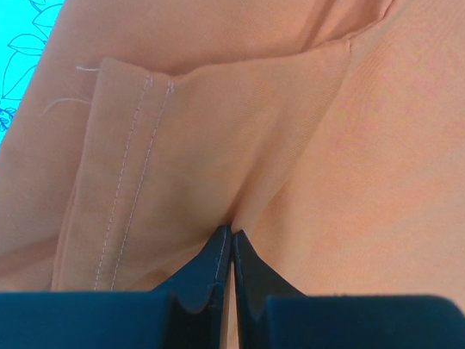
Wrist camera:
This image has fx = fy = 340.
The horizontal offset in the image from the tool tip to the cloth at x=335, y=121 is 43 millimeters to the right.
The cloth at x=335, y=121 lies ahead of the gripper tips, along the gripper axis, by 29 millimeters.
